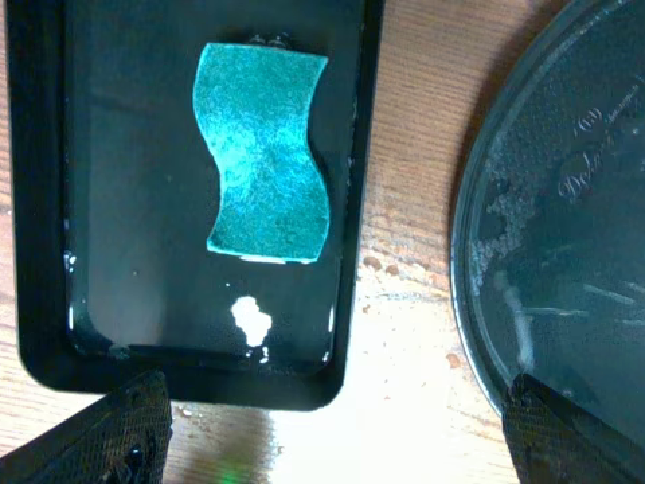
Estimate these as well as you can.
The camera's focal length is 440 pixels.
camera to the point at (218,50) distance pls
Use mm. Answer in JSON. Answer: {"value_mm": 228}
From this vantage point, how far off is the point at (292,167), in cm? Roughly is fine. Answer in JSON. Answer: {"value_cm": 24}
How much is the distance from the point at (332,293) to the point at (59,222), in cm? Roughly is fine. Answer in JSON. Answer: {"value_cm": 17}
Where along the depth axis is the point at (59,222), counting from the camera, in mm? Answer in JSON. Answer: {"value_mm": 270}
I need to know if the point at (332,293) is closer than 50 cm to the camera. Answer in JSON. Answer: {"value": true}
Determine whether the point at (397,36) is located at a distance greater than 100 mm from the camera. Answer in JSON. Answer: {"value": true}
